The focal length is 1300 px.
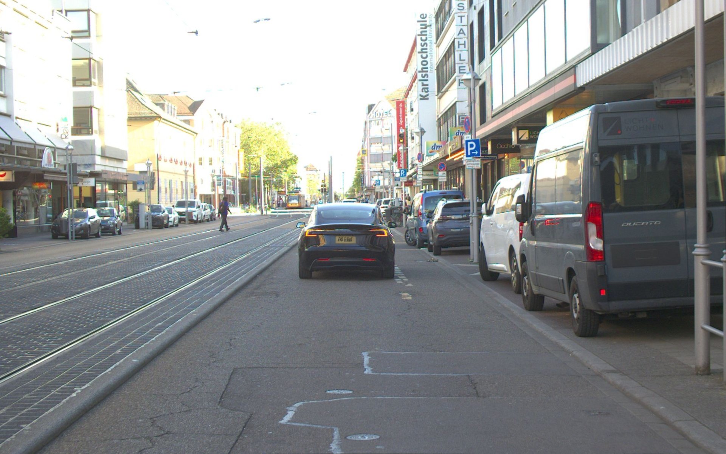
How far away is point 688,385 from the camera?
1027 centimetres

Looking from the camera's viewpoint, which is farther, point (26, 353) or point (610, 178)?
point (610, 178)

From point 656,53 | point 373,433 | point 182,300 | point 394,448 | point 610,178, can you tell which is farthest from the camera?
point 656,53

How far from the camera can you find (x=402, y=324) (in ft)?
51.1

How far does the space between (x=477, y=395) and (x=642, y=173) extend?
3892 mm

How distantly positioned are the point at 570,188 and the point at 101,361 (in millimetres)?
5759

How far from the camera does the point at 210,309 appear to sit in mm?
16827

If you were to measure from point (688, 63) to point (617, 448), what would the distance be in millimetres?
15101

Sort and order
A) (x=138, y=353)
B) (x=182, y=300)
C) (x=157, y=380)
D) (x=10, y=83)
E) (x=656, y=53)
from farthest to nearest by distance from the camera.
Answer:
(x=10, y=83)
(x=656, y=53)
(x=182, y=300)
(x=138, y=353)
(x=157, y=380)

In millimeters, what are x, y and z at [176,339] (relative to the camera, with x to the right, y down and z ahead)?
(-1896, 1194, 13334)

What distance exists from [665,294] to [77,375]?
592 cm

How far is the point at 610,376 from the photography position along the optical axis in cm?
1118

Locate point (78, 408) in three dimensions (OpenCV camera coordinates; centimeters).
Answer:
(-192, 126, 882)

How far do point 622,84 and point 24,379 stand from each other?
17806mm

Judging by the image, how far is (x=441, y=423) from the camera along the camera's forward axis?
8.87m

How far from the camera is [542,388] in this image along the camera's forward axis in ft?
34.7

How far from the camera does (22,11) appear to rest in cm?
6490

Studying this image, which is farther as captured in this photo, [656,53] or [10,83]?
[10,83]

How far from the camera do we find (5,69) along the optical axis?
62.8 meters

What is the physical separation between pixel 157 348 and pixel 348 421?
12.8 ft

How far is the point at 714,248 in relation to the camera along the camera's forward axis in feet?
35.0

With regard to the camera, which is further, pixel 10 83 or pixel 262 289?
pixel 10 83

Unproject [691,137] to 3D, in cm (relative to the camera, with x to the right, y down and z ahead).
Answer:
(334, -85, 1304)
